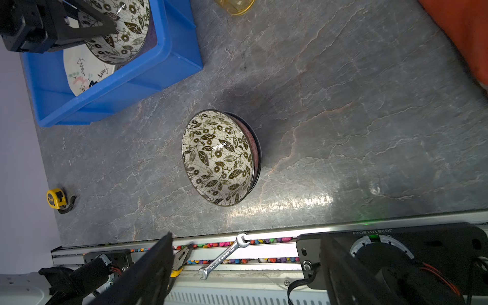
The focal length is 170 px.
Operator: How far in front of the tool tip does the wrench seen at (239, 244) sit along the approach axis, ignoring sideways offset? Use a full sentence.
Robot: Along the tool axis, the wrench seen at (239, 244) sits beyond the tool tip by 131 millimetres.
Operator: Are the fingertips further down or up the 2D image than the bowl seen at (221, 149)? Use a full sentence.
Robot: The fingertips are further down in the 2D image.
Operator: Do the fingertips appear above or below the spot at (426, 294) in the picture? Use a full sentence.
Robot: The fingertips appear above the spot at (426, 294) in the picture.
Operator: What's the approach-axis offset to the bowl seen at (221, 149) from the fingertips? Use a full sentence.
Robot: The along-axis distance from the fingertips to the bowl seen at (221, 149) works out to 177 millimetres.
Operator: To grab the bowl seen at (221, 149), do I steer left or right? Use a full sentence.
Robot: To bring the tool in line with the bowl seen at (221, 149), nudge it left.
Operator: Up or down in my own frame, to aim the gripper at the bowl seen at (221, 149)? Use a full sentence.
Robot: In gripper coordinates, the vertical direction toward the bowl seen at (221, 149) is down.
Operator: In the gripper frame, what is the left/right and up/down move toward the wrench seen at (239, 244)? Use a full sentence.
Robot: The sideways and vertical offset from the gripper's axis to the wrench seen at (239, 244) is 9 millimetres to the left and 184 millimetres down.
